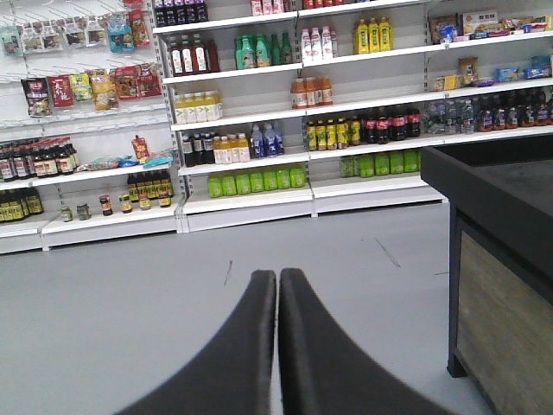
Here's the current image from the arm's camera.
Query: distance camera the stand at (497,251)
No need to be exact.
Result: 3 feet from the camera.
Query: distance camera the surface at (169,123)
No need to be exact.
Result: 10 feet from the camera.
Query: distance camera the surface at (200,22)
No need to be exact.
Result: 9 feet from the camera.
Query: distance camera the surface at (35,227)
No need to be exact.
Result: 9 feet from the camera.
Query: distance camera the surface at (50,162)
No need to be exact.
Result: 9 feet from the camera.
